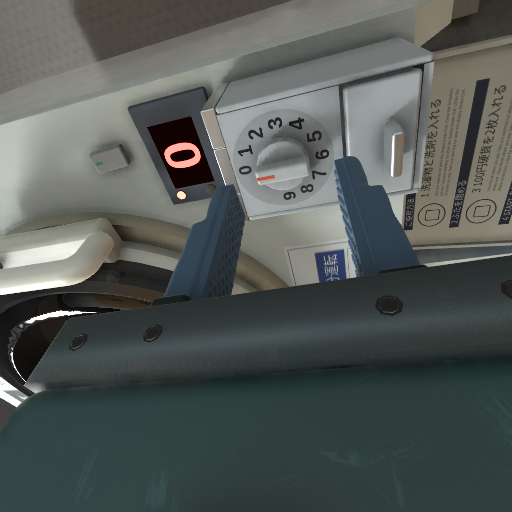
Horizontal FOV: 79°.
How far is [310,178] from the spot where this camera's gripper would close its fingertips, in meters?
0.037

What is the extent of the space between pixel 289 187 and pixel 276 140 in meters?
0.027

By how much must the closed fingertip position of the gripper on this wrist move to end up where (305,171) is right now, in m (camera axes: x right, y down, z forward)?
(0.011, -0.012, 0.011)

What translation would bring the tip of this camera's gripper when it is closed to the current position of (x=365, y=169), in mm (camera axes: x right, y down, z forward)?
(46, -16, 22)

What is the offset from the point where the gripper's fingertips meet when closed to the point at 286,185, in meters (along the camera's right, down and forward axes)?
(0.003, -0.009, 0.027)

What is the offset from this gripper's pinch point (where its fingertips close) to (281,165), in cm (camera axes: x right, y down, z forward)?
(-0.1, -1.6, 1.2)

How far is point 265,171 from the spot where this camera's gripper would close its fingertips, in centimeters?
2.1

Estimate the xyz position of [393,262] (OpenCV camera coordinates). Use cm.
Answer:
(3.6, 0.2, 8.1)

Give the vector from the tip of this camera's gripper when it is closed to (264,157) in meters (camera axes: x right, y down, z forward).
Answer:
(-0.010, -0.021, 0.017)

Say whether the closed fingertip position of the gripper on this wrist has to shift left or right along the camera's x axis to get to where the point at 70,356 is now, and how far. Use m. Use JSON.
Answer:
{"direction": "left", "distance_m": 0.058}

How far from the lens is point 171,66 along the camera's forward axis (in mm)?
225

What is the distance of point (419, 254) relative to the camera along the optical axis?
0.776 metres

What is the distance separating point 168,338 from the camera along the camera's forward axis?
0.220 feet

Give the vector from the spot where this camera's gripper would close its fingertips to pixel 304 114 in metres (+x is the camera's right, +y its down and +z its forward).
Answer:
(0.010, -0.040, 0.008)

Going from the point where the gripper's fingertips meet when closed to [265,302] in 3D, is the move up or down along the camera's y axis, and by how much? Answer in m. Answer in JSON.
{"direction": "down", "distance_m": 0.042}

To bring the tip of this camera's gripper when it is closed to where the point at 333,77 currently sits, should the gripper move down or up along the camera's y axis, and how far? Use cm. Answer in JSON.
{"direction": "up", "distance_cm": 5.3}

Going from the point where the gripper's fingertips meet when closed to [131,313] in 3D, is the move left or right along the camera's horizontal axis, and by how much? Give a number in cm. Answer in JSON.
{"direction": "left", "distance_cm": 4.6}

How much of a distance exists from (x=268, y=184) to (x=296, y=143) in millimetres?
27

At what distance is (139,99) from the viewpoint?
211 mm

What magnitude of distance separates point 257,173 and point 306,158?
2.7cm
